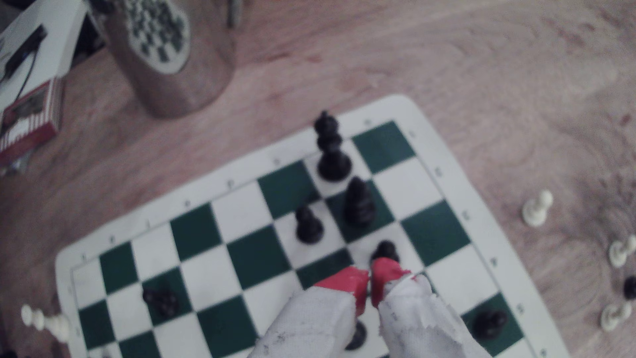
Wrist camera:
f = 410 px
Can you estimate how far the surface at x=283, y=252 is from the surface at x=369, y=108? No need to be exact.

13 cm.

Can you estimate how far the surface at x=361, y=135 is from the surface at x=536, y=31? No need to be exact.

23 cm.

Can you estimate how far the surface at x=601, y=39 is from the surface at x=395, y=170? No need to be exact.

31 cm.

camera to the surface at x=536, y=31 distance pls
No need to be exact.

34 cm.

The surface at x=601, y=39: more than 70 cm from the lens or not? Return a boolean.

False

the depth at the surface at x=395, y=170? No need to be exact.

28 cm.

